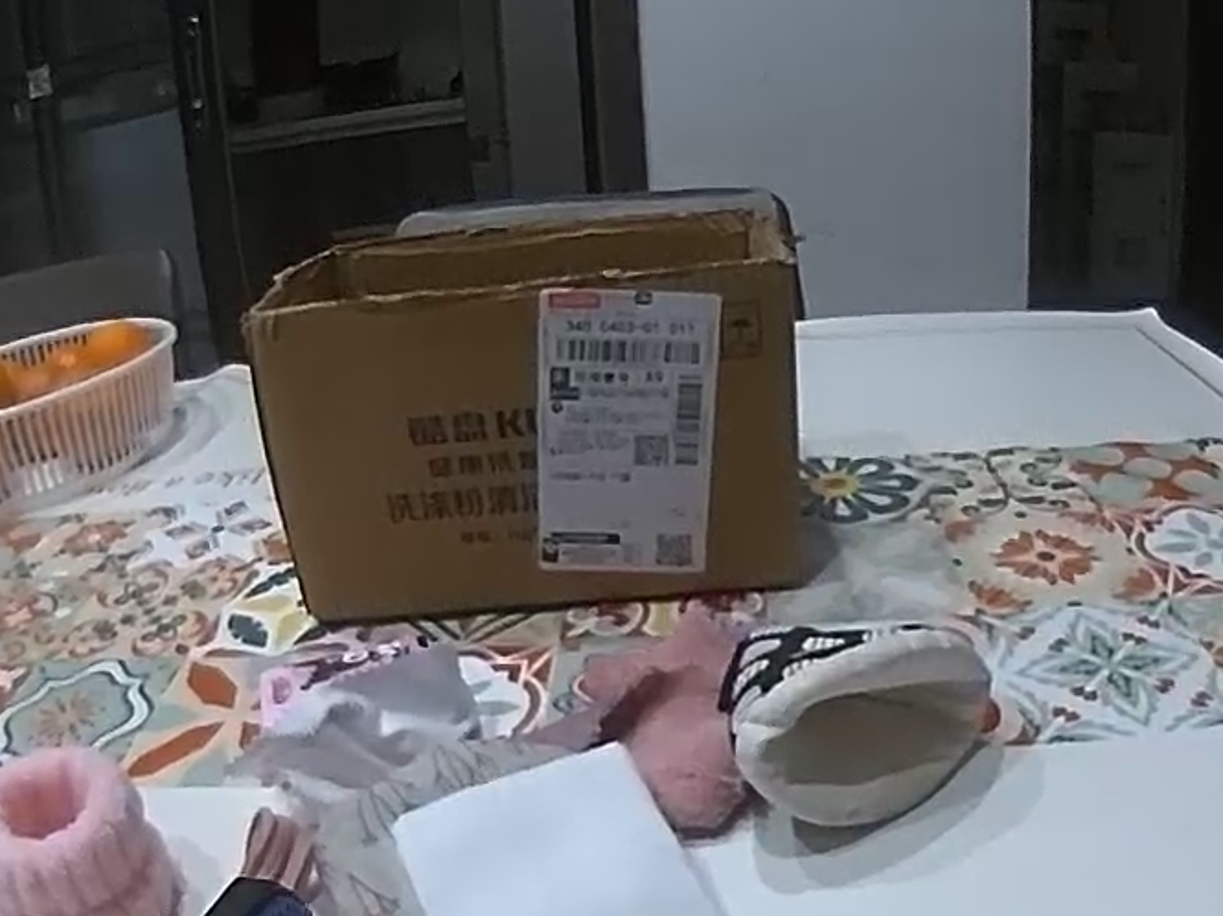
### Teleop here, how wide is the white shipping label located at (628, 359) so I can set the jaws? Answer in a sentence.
It measures about 72 millimeters.

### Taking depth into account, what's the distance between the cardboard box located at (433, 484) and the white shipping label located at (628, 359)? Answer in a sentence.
The distance is about 100 millimeters.

